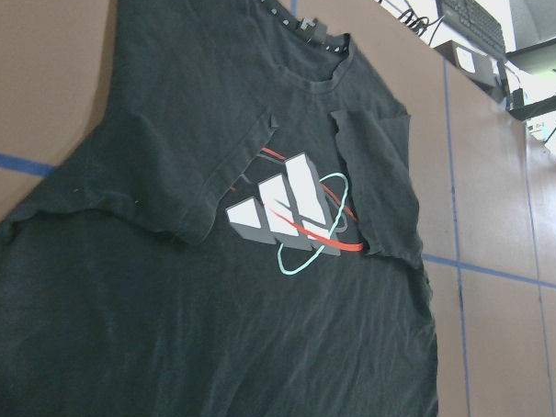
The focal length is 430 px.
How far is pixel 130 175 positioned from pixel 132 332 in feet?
0.397

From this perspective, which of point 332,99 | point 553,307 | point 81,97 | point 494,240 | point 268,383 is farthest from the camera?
point 553,307

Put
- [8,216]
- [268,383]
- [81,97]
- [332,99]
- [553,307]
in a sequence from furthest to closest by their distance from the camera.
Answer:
[553,307]
[332,99]
[268,383]
[81,97]
[8,216]

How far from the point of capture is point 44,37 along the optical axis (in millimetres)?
320

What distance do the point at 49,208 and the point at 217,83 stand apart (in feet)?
0.671

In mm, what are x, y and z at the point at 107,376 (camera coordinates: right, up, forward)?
(-122, -120, 305)

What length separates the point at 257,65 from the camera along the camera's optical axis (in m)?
0.465

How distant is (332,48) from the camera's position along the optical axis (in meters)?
0.570

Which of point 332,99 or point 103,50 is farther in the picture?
point 332,99

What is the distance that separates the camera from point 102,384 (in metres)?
0.302

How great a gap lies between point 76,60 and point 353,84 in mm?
369

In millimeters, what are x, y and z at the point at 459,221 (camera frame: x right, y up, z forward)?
(322, -24, 758)

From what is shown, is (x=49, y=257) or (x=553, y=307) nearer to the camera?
(x=49, y=257)

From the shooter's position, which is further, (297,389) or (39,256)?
(297,389)

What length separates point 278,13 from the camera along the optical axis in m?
0.506

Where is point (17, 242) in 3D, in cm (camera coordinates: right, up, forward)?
(-17.3, -2.3, 28.3)

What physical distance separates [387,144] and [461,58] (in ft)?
1.849

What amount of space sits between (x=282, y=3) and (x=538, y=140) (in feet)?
3.180

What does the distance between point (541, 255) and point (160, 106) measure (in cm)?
101.7

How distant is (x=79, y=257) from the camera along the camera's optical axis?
0.307 m

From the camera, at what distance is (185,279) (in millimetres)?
361

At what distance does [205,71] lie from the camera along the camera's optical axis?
414 mm

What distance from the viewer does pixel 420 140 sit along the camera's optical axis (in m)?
0.705
